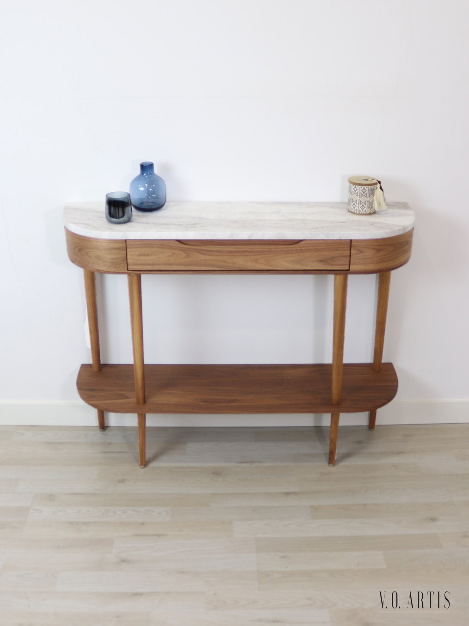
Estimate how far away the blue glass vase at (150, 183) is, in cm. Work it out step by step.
Endpoints: (147, 161), (147, 211)
Real size ≈ 17.7 cm
Apparent size = 211 - 161 = 50 px
Focal length ≈ 620 px
Distance = focal length · real size / apparent size = 620 · 17.7 / 50 = 219.5 cm
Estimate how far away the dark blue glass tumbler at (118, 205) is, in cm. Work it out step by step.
Endpoints: (118, 191), (118, 223)
Real size ≈ 10.9 cm
Apparent size = 223 - 191 = 32 px
Distance = focal length · real size / apparent size = 620 · 10.9 / 32 = 211.2 cm
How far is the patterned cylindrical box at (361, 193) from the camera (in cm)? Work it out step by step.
Endpoints: (362, 176), (362, 214)
Real size ≈ 13.4 cm
Apparent size = 214 - 176 = 38 px
Distance = focal length · real size / apparent size = 620 · 13.4 / 38 = 218.6 cm
